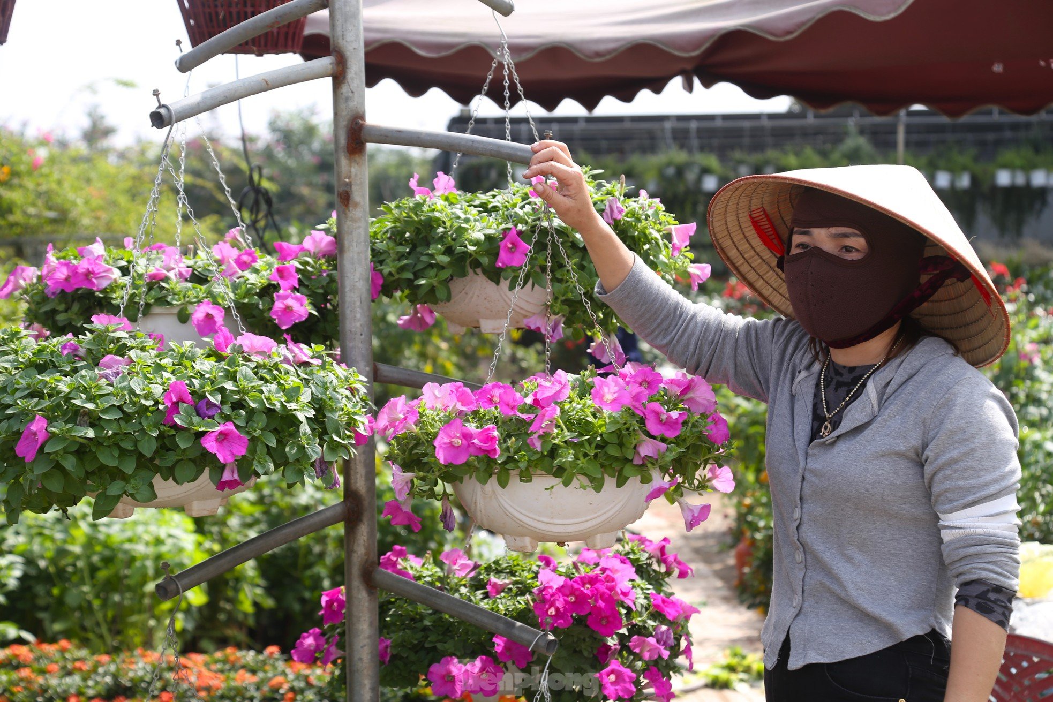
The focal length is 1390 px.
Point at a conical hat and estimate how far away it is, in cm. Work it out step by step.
Pixel: (887, 195)
Endpoints: (718, 193), (1005, 306)
Apparent size = sqrt((1005 - 718)**2 + (306 - 193)**2) = 308 px
Real size ~ 43.0 cm
Distance = focal length * real size / apparent size = 1390 * 43.0 / 308 = 194.1 cm
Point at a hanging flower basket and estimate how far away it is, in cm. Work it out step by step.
Pixel: (556, 451)
Endpoints: (389, 460), (727, 441)
Apparent size = sqrt((727 - 389)**2 + (460 - 441)**2) = 339 px
Real size ~ 45.0 cm
Distance = focal length * real size / apparent size = 1390 * 45.0 / 339 = 184.5 cm
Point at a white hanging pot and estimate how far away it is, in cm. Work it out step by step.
Pixel: (552, 510)
Endpoints: (461, 503), (642, 514)
Apparent size = sqrt((642 - 461)**2 + (514 - 503)**2) = 181 px
Real size ~ 24.4 cm
Distance = focal length * real size / apparent size = 1390 * 24.4 / 181 = 187.4 cm
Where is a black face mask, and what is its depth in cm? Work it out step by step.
Pixel: (845, 281)
Endpoints: (848, 199), (854, 344)
Apparent size = sqrt((854 - 848)**2 + (344 - 199)**2) = 145 px
Real size ~ 19.5 cm
Distance = focal length * real size / apparent size = 1390 * 19.5 / 145 = 186.9 cm
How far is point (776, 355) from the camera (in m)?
2.03
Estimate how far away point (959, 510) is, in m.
1.75
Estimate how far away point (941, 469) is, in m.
1.77
